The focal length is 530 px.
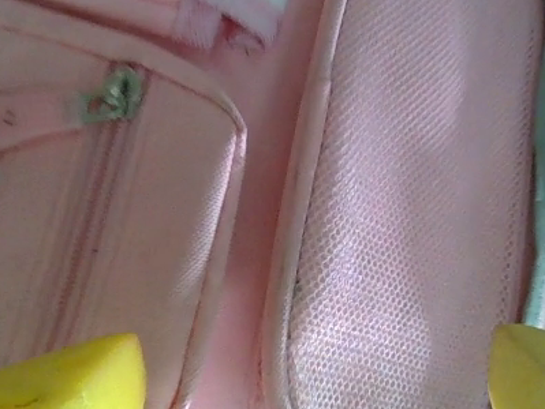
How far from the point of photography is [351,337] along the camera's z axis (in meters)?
0.144

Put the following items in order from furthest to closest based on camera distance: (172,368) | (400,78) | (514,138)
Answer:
(514,138)
(400,78)
(172,368)

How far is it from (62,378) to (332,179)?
0.085 meters

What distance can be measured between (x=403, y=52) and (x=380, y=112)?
21 mm

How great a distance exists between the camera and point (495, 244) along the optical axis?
6.76 inches

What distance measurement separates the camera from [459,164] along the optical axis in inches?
6.53

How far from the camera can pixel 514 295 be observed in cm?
17.5

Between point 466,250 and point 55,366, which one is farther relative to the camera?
point 466,250

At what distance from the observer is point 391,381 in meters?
0.152

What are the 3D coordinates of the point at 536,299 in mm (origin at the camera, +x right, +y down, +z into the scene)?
(89, 32, 177)

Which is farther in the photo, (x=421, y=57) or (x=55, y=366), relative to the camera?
(x=421, y=57)

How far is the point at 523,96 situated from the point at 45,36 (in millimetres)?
152

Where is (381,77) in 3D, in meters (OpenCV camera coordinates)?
(0.032, -0.037, 0.151)

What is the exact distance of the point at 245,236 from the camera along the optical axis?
0.484 ft

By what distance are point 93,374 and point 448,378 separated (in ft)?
0.384

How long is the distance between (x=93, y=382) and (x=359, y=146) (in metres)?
0.094

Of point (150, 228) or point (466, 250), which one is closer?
point (150, 228)

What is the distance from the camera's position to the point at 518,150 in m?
0.177

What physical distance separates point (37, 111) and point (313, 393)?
0.097 metres

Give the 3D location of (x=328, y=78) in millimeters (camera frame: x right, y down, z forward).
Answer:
(16, -35, 145)

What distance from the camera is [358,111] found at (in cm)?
14.7

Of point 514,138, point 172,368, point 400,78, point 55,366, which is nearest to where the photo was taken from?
point 55,366

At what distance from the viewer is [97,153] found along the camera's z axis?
0.426ft
